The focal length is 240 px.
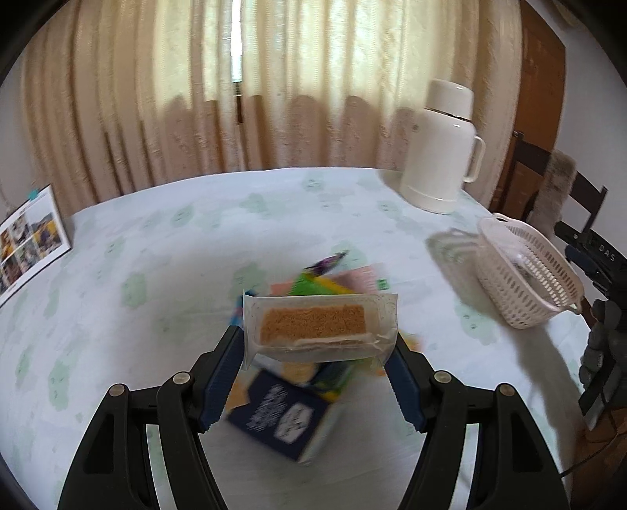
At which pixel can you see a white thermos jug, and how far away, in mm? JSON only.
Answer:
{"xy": [443, 149], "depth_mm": 327}

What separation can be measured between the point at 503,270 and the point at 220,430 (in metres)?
0.303

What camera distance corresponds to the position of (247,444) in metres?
0.138

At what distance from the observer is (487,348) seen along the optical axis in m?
0.195

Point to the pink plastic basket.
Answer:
(525, 275)

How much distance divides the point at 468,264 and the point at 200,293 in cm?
35.1

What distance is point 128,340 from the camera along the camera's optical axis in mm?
189

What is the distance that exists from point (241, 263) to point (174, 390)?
22.4 centimetres

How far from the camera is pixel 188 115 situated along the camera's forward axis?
2.121 feet

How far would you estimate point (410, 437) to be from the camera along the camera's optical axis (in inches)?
5.59

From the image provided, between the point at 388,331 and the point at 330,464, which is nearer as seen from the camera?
the point at 388,331

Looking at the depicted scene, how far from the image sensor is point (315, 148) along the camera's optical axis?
0.866 metres

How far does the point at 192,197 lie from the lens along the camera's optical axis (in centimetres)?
39.3

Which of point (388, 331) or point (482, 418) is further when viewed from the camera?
point (388, 331)

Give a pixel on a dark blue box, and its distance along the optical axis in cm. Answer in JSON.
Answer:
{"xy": [280, 418], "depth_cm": 14.3}

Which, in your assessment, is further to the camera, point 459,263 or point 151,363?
point 459,263

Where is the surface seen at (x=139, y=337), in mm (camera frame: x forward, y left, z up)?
(194, 178, -73)

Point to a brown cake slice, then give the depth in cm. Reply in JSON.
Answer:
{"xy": [318, 326], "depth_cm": 10.3}

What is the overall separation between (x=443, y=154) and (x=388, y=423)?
0.395 meters

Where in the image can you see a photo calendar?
[28,243]

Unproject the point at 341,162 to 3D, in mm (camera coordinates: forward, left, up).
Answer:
(893, -116, 413)

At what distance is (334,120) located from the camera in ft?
2.451
